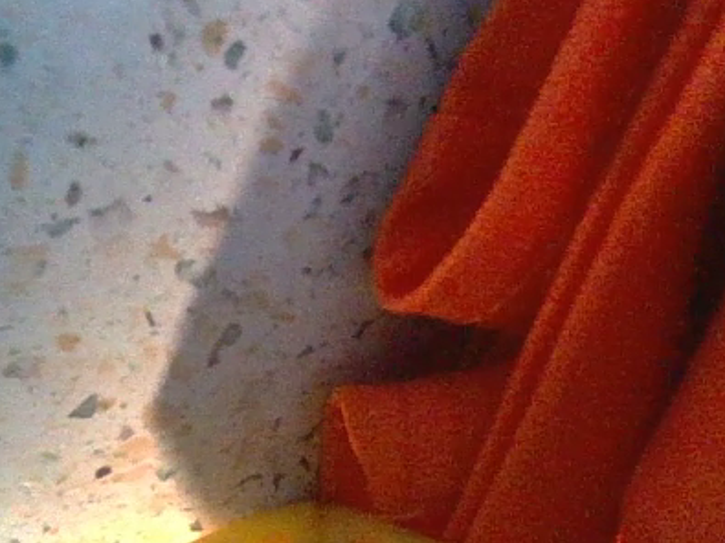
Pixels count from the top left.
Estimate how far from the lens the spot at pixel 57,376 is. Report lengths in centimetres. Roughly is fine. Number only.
6

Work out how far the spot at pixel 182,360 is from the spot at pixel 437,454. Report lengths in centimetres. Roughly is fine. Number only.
3

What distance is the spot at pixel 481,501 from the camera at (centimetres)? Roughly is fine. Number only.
8

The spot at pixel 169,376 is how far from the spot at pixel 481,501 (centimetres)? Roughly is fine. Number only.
4

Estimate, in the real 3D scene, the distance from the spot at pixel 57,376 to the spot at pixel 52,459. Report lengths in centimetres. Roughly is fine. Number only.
1

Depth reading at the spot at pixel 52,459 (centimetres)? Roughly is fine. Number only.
6

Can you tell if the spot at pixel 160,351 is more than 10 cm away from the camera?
no

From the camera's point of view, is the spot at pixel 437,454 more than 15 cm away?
no

